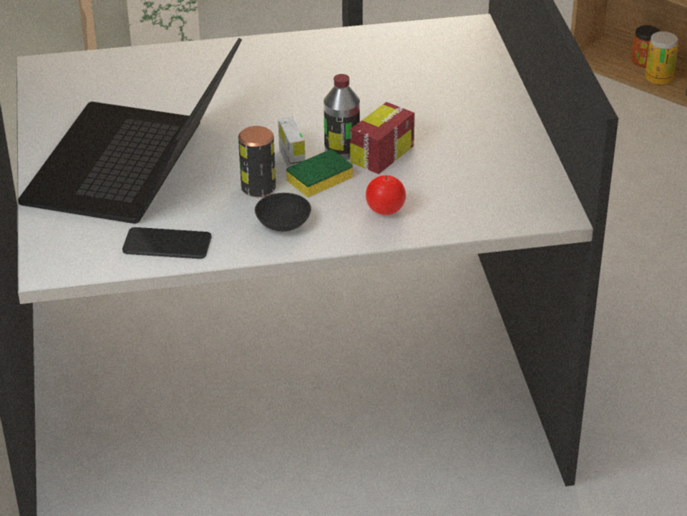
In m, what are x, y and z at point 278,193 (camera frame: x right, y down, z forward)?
(-0.121, -0.118, 2.917)

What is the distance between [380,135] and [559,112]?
34.8cm

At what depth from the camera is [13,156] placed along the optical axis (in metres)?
4.244

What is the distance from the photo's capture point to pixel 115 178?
2992 mm

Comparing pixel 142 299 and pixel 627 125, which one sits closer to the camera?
pixel 142 299

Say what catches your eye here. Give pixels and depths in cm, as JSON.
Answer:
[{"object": "box", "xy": [382, 137], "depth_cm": 297.6}, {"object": "laptop", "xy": [116, 158], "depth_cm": 304.3}]

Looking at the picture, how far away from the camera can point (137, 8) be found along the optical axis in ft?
14.440

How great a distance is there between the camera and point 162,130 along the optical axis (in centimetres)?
311.9

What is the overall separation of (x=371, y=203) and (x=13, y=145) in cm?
170.0

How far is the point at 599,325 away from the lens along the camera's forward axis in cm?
368.3

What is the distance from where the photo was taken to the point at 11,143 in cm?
429.2

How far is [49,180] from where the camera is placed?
299.0cm

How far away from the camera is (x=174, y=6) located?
441.8 cm

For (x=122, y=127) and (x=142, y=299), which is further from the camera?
(x=142, y=299)

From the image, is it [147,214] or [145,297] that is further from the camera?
[145,297]

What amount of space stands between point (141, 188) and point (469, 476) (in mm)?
935

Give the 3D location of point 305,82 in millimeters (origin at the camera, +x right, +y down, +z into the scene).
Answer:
(-79, -365, 3280)

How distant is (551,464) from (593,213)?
2.289 feet
